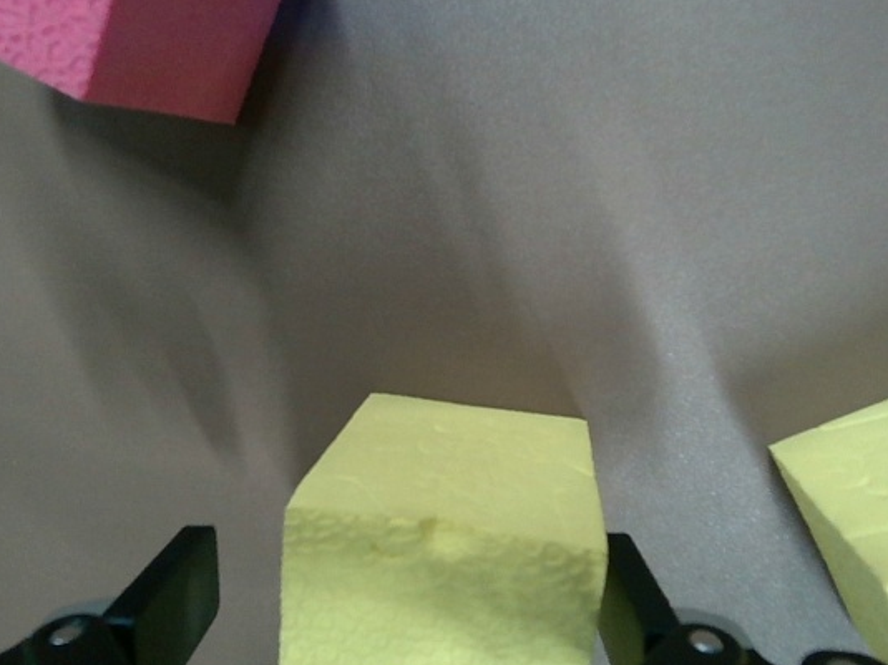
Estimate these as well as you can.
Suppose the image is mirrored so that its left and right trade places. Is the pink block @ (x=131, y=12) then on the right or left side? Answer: right
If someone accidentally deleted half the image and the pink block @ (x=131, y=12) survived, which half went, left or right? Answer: right
